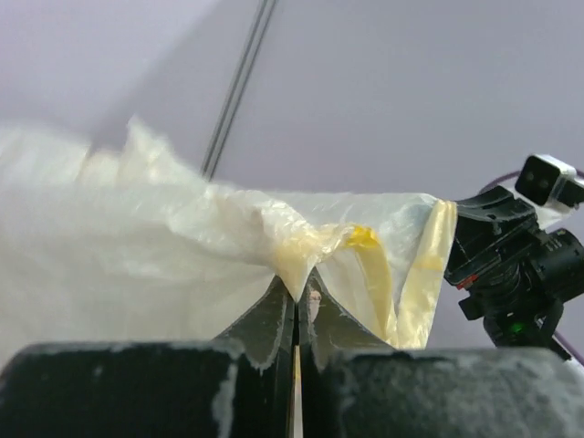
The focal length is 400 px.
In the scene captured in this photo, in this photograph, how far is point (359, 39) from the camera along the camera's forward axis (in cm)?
82.3

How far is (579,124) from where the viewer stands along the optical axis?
0.65 m

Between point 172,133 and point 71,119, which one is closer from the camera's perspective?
point 71,119

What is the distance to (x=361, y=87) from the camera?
828 mm

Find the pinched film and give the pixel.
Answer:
(304, 265)

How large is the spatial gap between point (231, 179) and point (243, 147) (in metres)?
0.09

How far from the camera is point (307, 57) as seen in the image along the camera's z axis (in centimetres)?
88.2

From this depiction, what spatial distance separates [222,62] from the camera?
35.17 inches

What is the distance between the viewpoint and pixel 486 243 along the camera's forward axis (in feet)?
1.16

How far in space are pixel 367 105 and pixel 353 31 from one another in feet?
0.53

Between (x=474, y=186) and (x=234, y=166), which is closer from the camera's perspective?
(x=474, y=186)

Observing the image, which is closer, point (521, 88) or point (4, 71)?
point (4, 71)

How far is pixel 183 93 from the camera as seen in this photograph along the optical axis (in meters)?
0.84

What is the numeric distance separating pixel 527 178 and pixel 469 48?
1.489 feet

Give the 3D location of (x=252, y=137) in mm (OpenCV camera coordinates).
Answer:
(-95, -199, 966)

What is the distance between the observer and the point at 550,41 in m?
0.66

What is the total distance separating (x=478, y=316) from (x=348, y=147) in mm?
511

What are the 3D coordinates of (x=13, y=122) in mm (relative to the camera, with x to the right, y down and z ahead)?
(-415, -143, 594)
